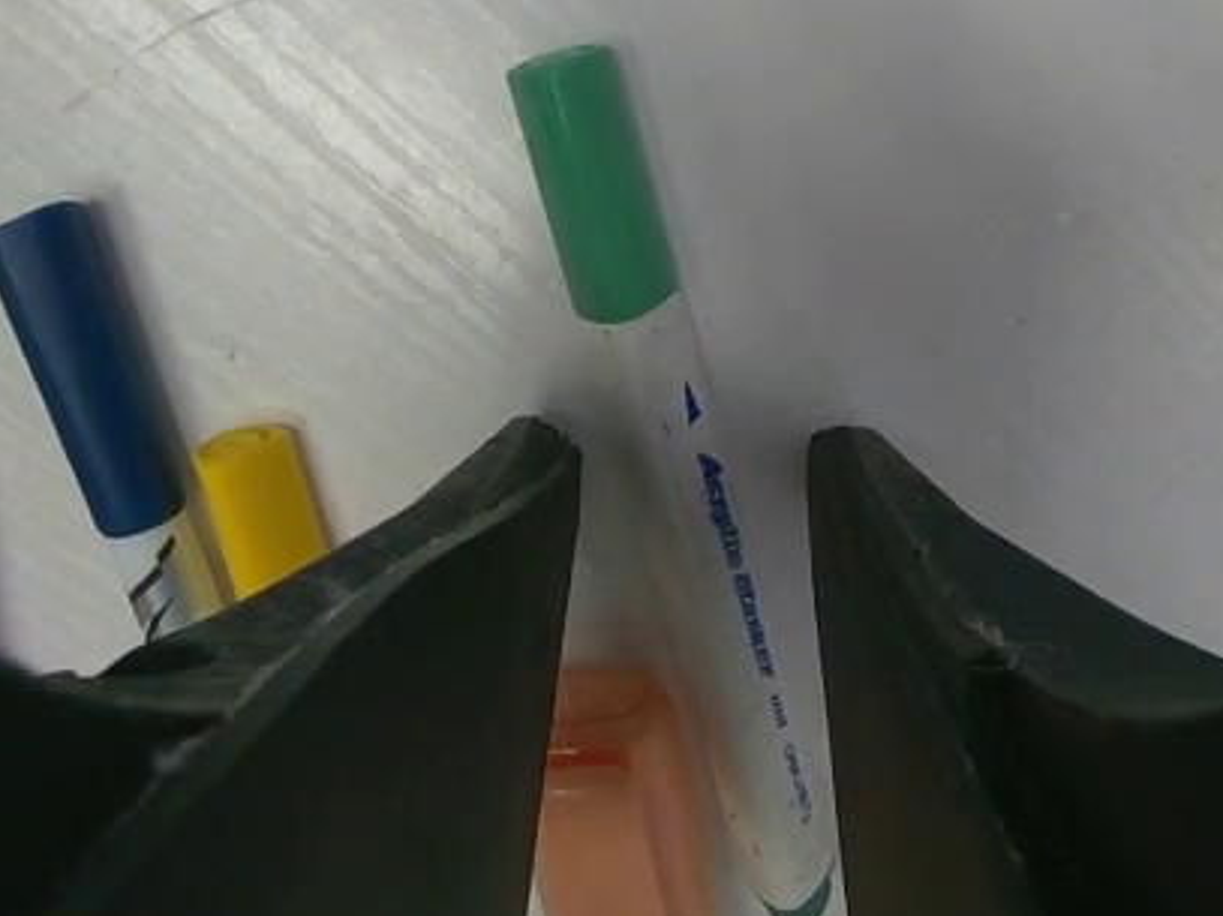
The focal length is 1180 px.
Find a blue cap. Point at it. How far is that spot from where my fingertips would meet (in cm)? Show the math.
Where the fingertips would meet: pixel (687, 448), depth ≈ 14.9 cm
Blue cap: pixel (43, 256), depth ≈ 13.6 cm
Ahead = object depth − fingertip depth = 13.6 − 14.9 = -1.3 cm
Right of the fingertips ≈ -7.5 cm
Down from the fingertips ≈ -2.4 cm
Straight-line distance = √(ahead² + right² + down²) = √((-1.3)² + (-7.5)² + (-2.4)²) = 8.0 cm
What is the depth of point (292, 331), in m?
0.147
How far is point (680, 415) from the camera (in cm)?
14.6
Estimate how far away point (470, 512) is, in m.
0.106
